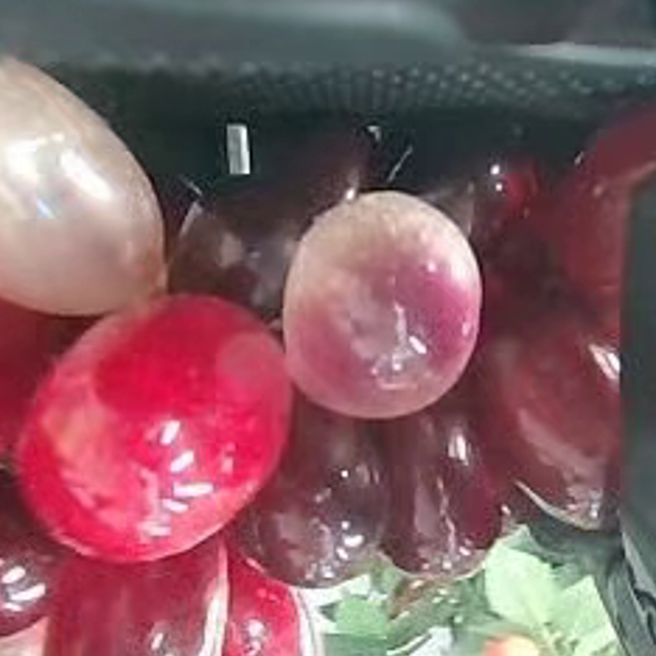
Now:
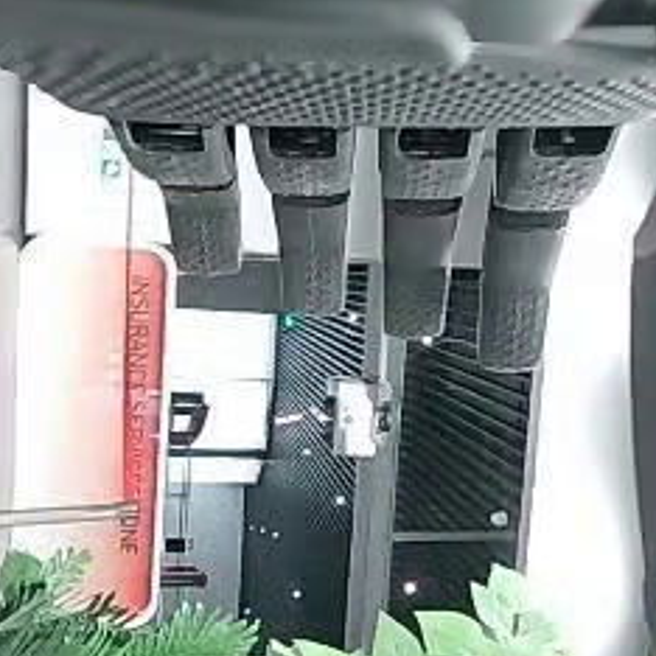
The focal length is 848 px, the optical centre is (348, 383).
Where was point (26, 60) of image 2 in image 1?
on the gripper
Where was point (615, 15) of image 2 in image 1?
on the gripper
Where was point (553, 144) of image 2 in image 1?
on the gripper
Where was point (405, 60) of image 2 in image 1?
on the gripper
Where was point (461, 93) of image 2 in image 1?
on the gripper
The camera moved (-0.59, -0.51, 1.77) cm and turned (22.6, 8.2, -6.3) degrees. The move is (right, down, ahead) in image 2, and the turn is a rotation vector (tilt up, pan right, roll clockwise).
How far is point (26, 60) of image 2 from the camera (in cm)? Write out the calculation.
Match in image 1: it moves with the camera, so can't triangulate
Estimated depth ~ 7.0 cm
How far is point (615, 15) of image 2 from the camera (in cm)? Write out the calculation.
Match in image 1: it moves with the camera, so can't triangulate
Estimated depth ~ 6.1 cm
